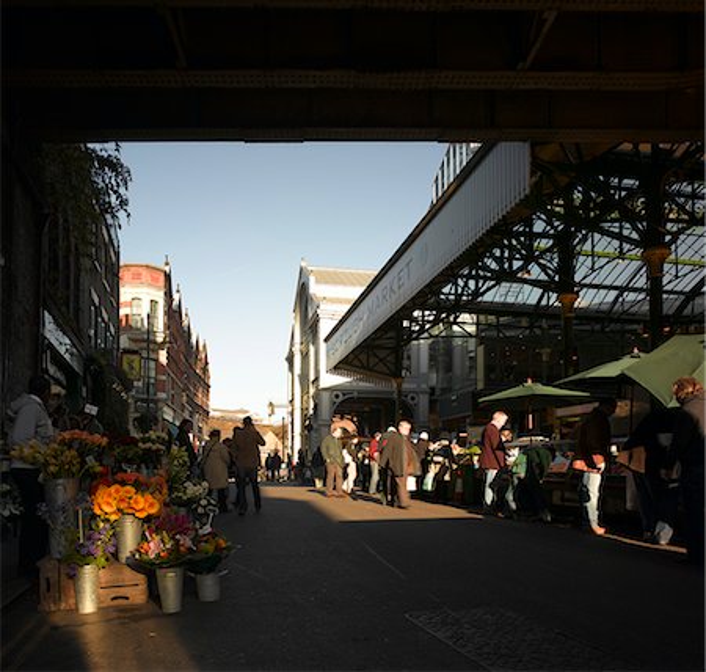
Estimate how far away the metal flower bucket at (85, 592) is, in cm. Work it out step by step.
Edges: (86, 564), (87, 614)
True span ≈ 37.5 cm
Span in pixels = sqrt((87 - 86)^2 + (614 - 564)^2) = 50 px
Focal length ≈ 870 px
Distance from the camera = focal length * true span / span in pixels = 870 * 37.5 / 50 = 652.5 cm
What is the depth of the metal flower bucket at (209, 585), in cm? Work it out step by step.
Edges: (208, 573), (208, 602)
True span ≈ 23.2 cm
Span in pixels = 602 - 573 = 29 px
Distance from the camera = focal length * true span / span in pixels = 870 * 23.2 / 29 = 696.0 cm
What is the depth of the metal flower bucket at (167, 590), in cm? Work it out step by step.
Edges: (169, 567), (171, 614)
True span ≈ 35.5 cm
Span in pixels = sqrt((171 - 169)^2 + (614 - 567)^2) = 47 px
Distance from the camera = focal length * true span / span in pixels = 870 * 35.5 / 47 = 657.1 cm
